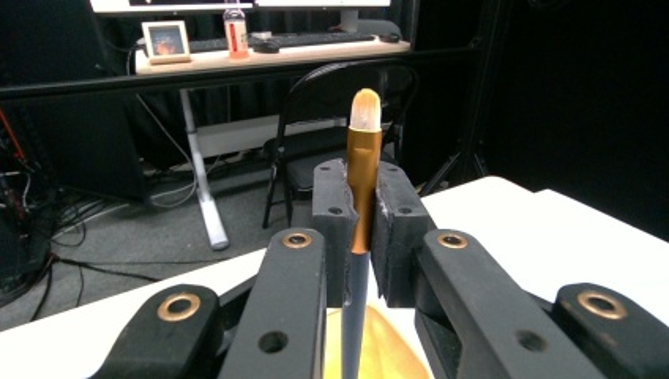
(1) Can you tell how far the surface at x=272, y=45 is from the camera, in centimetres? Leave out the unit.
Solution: 121.2
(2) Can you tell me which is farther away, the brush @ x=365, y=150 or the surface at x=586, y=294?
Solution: brush @ x=365, y=150
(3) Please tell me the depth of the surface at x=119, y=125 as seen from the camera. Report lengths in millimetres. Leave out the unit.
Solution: 1420
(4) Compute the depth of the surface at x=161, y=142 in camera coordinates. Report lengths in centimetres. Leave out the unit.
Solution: 174.9
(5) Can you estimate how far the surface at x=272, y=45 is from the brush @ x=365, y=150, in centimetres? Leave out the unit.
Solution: 124.4
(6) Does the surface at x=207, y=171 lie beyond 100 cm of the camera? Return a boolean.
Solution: true
